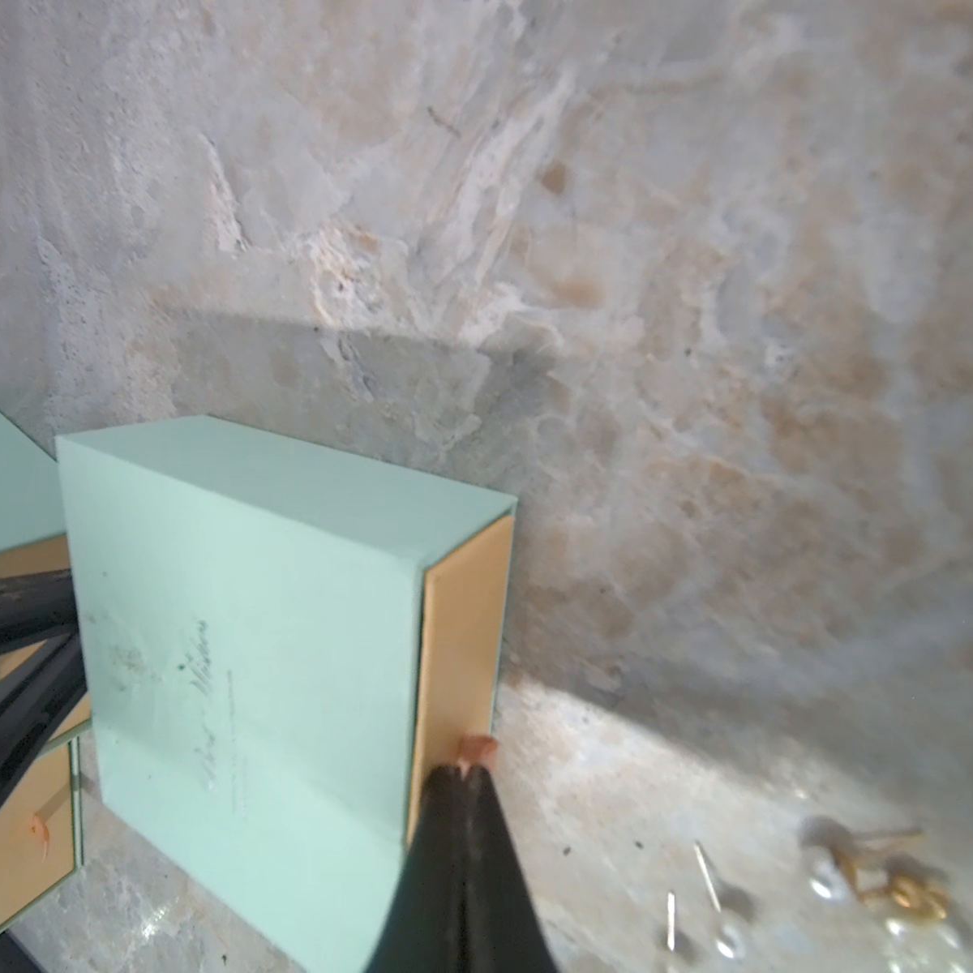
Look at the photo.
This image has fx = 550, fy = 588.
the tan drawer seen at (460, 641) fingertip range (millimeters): 26
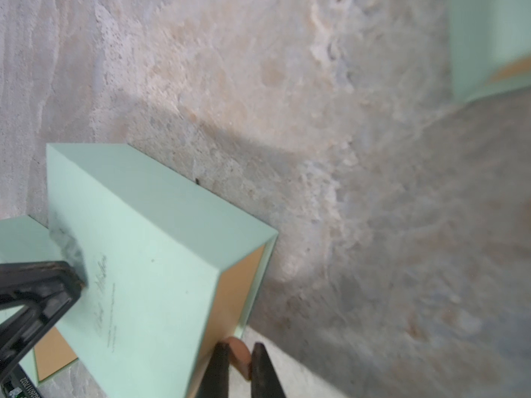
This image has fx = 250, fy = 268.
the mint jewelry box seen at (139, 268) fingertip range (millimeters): 50
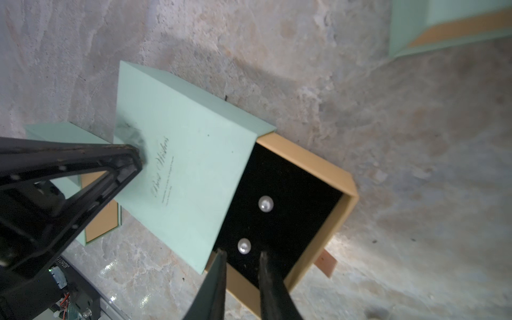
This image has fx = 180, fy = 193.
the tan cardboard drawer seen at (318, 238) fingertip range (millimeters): 39
